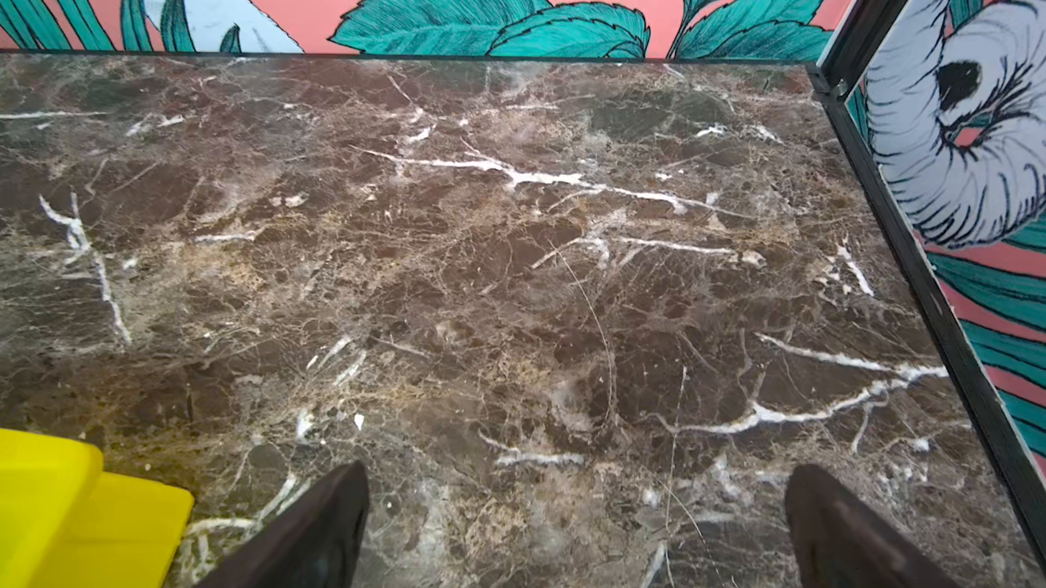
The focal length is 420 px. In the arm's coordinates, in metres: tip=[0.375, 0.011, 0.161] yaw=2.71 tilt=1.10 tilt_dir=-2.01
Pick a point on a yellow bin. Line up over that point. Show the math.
Yellow bin: pixel (79, 532)
Where the gripper would land: (564, 538)
Error right in the picture ≈ -0.187 m
Error up in the picture ≈ 0.000 m
Picture right, in the arm's axes = (cos(yaw), sin(yaw)) = (cos(2.71), sin(2.71)) = (-0.908, 0.418)
Picture up, in the arm's axes = (-sin(yaw), cos(yaw)) = (-0.418, -0.908)
Move = error right × picture right + error up × picture up = -0.187 × (-0.908, 0.418) + 0.000 × (-0.418, -0.908) = (0.170, -0.078) m
Goal = tip + move = (0.375, 0.011) + (0.170, -0.078) = (0.545, -0.067) m
Distance to move = √(0.170² + (-0.078)²) = 0.187 m
Lined up already (within 0.02 m)? 0.187 ≥ 0.02, so no
